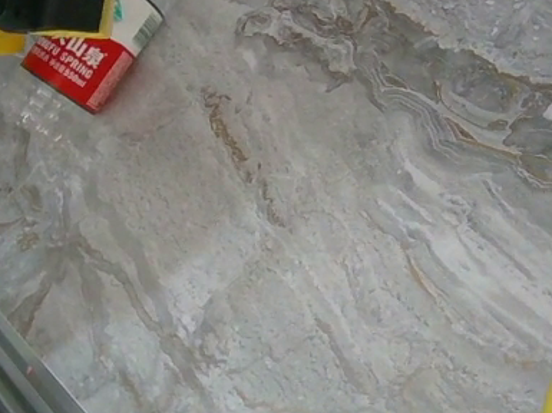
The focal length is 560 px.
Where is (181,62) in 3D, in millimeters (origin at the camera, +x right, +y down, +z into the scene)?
(-70, -107, 410)

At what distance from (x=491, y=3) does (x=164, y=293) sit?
0.26 m

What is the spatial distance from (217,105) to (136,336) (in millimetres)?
161

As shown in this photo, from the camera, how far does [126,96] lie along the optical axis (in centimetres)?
42.3

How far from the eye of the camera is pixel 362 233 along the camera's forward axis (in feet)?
1.02

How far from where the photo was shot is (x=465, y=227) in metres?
0.29

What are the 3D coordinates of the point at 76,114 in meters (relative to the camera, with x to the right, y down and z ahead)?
(-0.159, -0.074, 0.442)

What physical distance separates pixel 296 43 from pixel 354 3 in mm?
45

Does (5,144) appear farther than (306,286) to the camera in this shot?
Yes

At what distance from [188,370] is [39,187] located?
20.4 cm

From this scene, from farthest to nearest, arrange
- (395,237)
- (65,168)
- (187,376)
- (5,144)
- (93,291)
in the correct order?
1. (5,144)
2. (65,168)
3. (93,291)
4. (187,376)
5. (395,237)

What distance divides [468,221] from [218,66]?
0.20 metres

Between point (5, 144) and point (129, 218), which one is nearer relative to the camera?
point (129, 218)

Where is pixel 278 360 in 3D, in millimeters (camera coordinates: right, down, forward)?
(1, 84, 308)

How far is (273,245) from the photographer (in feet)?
1.09

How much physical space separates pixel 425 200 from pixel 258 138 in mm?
115

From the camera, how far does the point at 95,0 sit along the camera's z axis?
0.31m

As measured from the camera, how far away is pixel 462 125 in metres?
0.30

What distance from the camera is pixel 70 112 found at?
0.45 meters

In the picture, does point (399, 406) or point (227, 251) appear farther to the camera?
point (227, 251)

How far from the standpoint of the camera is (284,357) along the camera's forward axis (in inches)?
12.09

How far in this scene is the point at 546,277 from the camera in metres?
0.27

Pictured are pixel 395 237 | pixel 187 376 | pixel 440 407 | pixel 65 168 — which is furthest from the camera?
pixel 65 168
